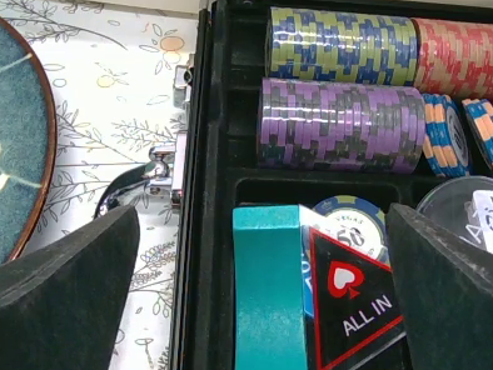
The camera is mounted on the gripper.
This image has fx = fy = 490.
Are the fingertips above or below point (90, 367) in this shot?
Above
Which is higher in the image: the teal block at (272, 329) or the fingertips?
The fingertips
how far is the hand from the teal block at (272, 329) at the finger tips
Around 4.9 cm
